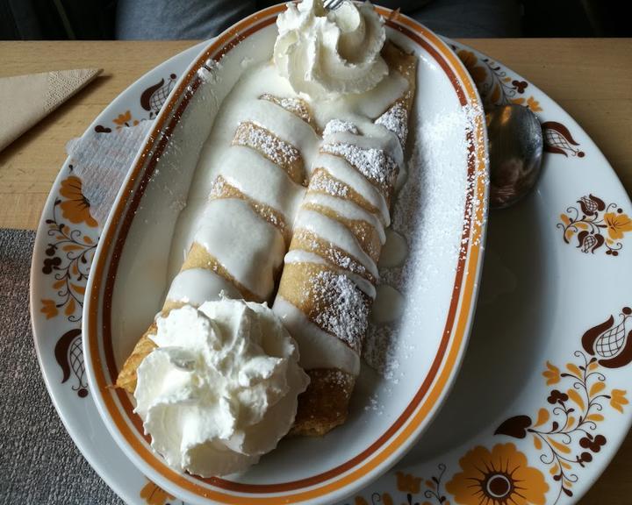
### Which is at a greater distance from the camera, the metal spoon or the whipped cream swirl located at column 219, row 386?
metal spoon

### what is distance between the metal spoon located at column 513, row 153 and the whipped cream swirl located at column 219, row 386
Use inches. Round it. Digits only.
8

### Find the real distance, not the image one, between the second rolled pancake located at column 341, row 251 and point column 228, row 204. Use inches. Round it. Digits only.
2

### What's the distance to point column 163, row 180 from the camera position in inches? Round it. Digits only.
16

### Guess how far the second rolled pancake located at column 341, row 251 is from the lens. Use inches. Round it. Digits only.
15

### Need depth of point column 228, row 204 from the camera. Use inches. Round it. Digits only.
15

### What's the as-the-crow-flies distance from point column 468, row 172 to point column 227, row 172 in inches? Round it. Digits only.
4

